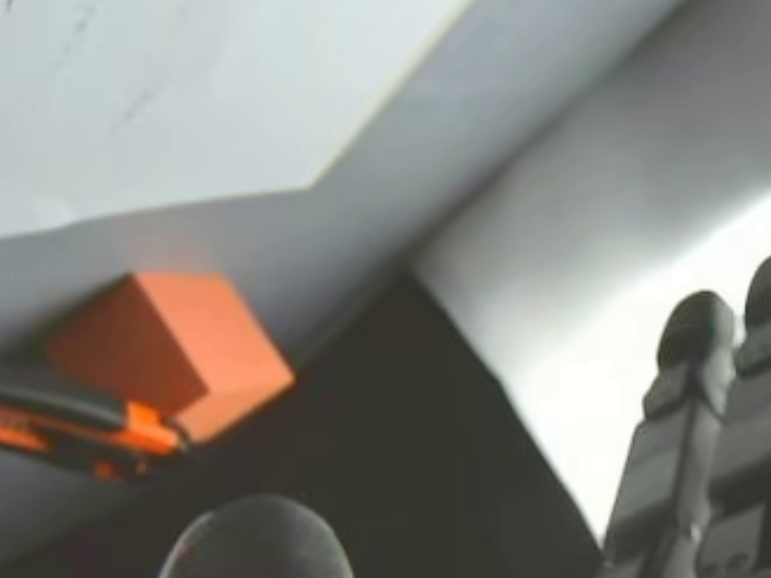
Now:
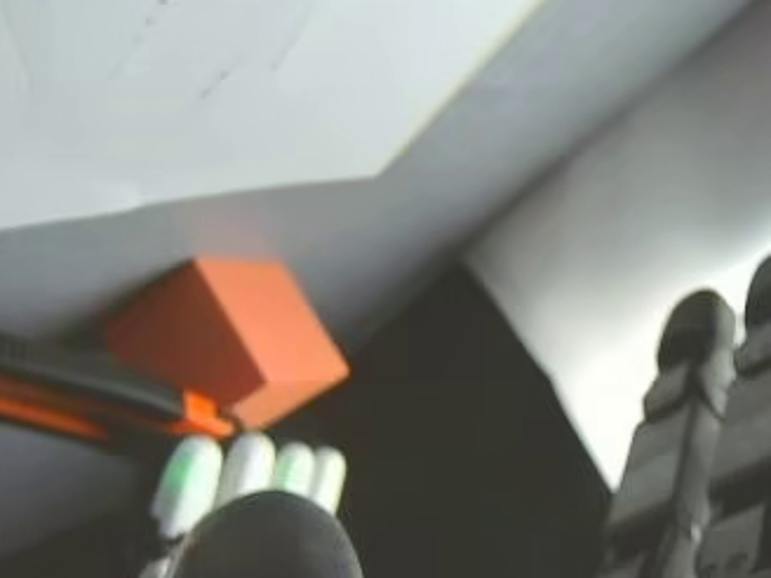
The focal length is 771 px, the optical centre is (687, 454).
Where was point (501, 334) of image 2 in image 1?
[452, 340]
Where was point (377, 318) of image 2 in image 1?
[323, 328]
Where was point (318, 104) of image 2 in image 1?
[245, 119]
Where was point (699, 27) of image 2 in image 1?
[627, 35]
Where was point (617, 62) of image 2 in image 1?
[547, 71]
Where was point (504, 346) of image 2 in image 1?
[454, 352]
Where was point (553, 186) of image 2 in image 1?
[495, 193]
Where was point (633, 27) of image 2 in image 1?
[559, 36]
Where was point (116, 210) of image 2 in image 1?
[49, 227]
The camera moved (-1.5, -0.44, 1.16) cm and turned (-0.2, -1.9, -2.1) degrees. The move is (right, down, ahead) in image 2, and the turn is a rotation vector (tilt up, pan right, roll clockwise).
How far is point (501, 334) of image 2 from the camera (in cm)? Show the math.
Match in image 1: (452, 340)
Lens distortion: small
Without the rotation = (452, 340) rotated by (0.2, 1.9, 2.1) degrees = (484, 330)
Shift in x = 484 - 501 = -17 px
Pixels from centre = 484 - 687 = -203 px
Depth = (focal length * move right - pixels from centre * move ahead) / shift = (771 * (-1.5) - (-203) * 1.16) / (-17) = (-1156.5 - (-235.48)) / (-17) = -921.02 / (-17) = 54.2 cm
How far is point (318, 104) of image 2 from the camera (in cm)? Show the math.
Match in image 1: (245, 119)
Lens distortion: small
Without the rotation = (245, 119) rotated by (0.2, 1.9, 2.1) degrees = (290, 107)
Shift in x = 290 - 318 = -28 px
Pixels from centre = 290 - 687 = -397 px
Depth = (focal length * move right - pixels from centre * move ahead) / shift = (771 * (-1.5) - (-397) * 1.16) / (-28) = (-1156.5 - (-460.52)) / (-28) = -695.98 / (-28) = 24.9 cm
